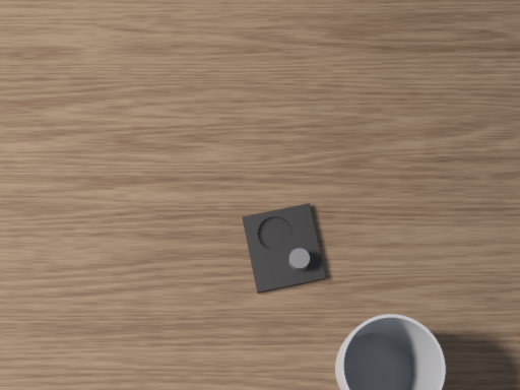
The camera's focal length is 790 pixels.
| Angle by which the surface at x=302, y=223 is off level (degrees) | 0 |
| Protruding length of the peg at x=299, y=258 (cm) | 1.9 |
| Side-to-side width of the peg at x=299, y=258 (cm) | 1.9 |
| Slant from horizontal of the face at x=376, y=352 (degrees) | 0 |
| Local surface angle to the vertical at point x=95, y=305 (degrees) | 90 |
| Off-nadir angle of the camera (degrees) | 14 |
